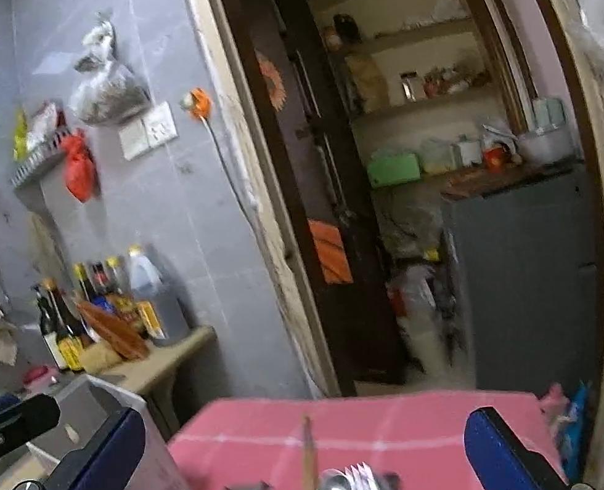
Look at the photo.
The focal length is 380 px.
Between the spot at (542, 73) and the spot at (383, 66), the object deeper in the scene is the spot at (383, 66).
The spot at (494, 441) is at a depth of 3.0 inches.
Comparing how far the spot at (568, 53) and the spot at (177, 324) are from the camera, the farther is the spot at (177, 324).
